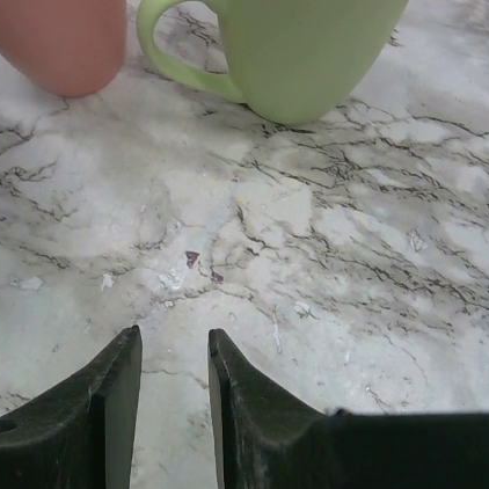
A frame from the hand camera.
Q1. Measured horizontally, which is nearer the right border of the photo: the pale-green mug at (298, 55) or the pink mug at (66, 43)?
A1. the pale-green mug

Q2. With x growing to the right, is centre_x minus the pink mug at (66, 43)'s x less than zero?
A2. no

